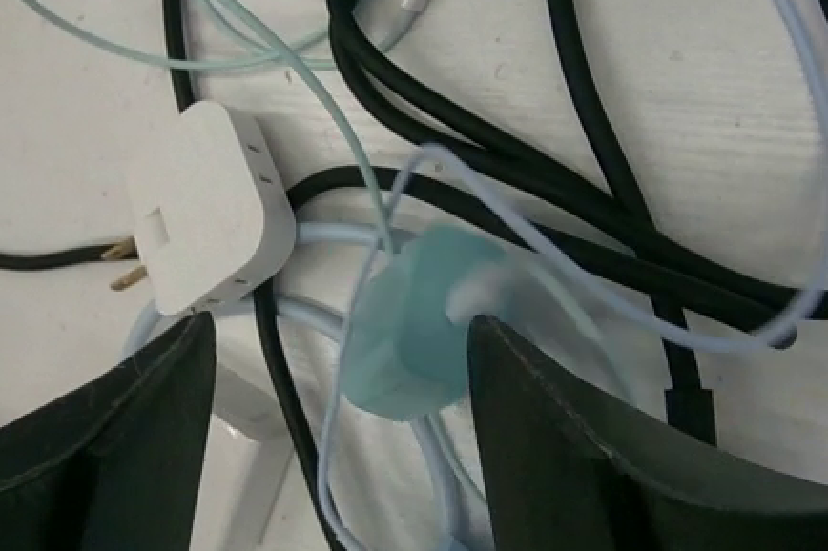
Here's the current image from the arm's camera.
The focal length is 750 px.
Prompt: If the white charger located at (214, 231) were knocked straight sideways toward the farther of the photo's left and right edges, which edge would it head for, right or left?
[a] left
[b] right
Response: b

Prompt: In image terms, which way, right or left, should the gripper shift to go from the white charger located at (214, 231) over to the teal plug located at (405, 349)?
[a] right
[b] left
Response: a

